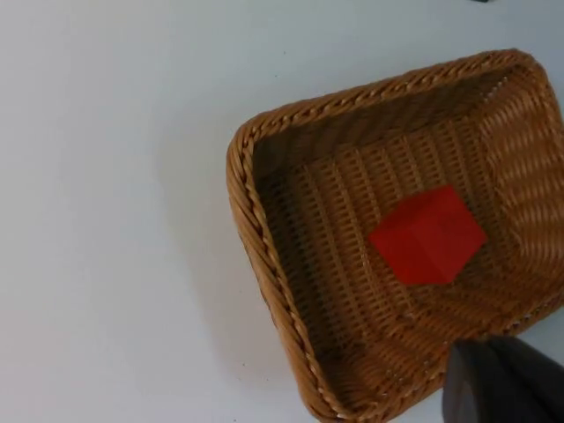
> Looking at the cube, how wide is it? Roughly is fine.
7 centimeters
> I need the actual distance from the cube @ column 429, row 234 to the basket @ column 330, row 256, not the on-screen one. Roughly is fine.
7 centimeters
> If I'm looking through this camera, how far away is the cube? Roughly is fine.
36 centimeters
